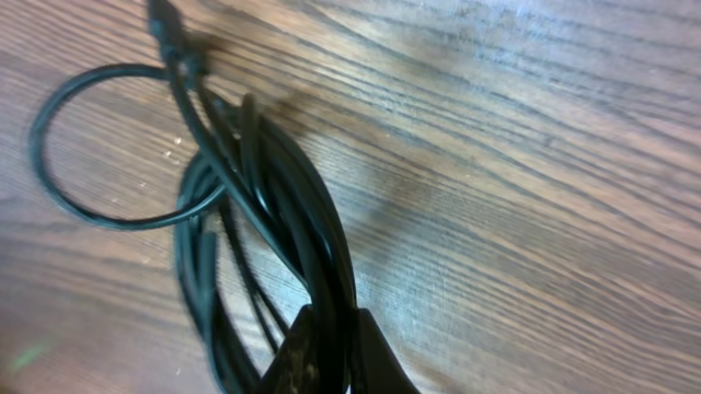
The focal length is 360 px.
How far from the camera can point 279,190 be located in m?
0.096

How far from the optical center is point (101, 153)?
0.205 meters

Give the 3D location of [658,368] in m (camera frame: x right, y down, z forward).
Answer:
(0.151, 0.084, 0.171)

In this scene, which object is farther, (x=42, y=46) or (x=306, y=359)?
(x=42, y=46)

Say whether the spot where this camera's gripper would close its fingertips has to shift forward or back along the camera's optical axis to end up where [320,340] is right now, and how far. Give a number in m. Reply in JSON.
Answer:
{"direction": "back", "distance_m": 0.020}

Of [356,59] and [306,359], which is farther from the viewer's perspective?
[356,59]

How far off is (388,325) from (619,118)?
146 millimetres

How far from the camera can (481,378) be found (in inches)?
7.63

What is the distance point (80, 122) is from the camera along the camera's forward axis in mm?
201

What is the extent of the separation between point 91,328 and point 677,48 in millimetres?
362

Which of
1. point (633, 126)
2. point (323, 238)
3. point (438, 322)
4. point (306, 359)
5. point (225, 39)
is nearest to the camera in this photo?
point (306, 359)

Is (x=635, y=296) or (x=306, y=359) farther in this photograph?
(x=635, y=296)

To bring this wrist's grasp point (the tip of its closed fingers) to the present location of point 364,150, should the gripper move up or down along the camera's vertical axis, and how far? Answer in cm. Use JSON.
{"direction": "up", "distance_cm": 5.6}

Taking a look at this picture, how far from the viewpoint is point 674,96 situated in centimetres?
13.8

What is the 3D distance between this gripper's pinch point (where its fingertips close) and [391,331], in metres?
0.113

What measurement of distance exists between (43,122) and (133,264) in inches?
3.88

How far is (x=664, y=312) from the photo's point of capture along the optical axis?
163 mm

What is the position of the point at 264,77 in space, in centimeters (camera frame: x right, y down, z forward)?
(-4.0, -5.7, 17.1)

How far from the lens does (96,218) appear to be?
0.220m

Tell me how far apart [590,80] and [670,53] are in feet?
0.089

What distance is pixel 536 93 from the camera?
14.8 cm

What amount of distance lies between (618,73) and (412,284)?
12.9 centimetres

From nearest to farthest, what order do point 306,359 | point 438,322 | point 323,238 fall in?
point 306,359
point 323,238
point 438,322

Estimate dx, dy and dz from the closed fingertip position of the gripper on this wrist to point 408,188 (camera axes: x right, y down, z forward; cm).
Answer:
(2.9, -3.8, 7.7)

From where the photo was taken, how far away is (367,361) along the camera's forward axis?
6.4 cm

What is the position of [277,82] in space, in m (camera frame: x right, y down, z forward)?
(-0.034, -0.054, 0.170)

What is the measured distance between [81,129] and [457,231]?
21.6cm
